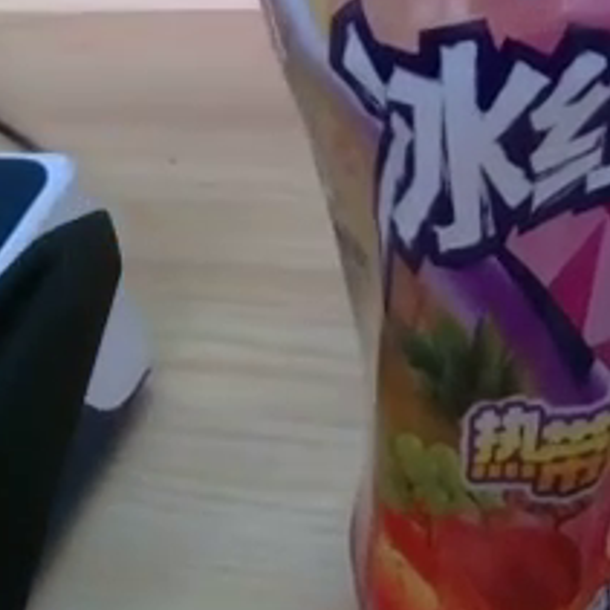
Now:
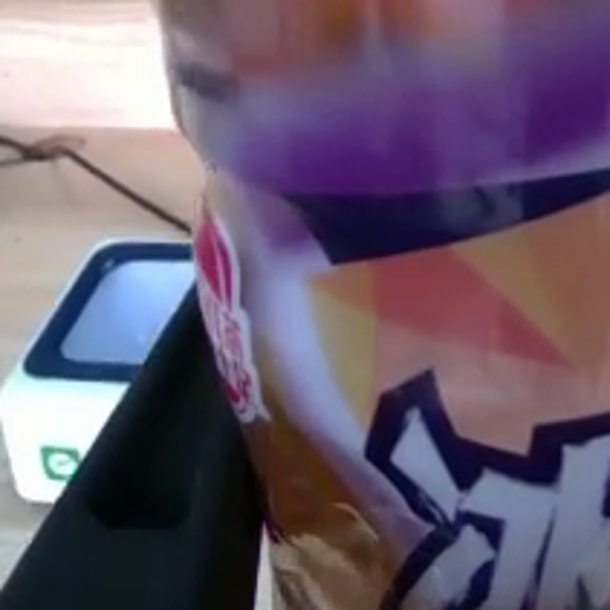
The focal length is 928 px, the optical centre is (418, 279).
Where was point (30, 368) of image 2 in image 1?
out of view
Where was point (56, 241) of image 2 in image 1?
out of view
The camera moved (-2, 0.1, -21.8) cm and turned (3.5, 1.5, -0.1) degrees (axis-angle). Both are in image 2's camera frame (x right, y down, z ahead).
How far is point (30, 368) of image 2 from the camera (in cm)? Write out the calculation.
Match in image 1: out of view, so can't triangulate
Depth by eye ≈ 37.3 cm
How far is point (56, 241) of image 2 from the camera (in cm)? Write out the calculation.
Match in image 1: out of view, so can't triangulate
Depth by eye ≈ 58.0 cm
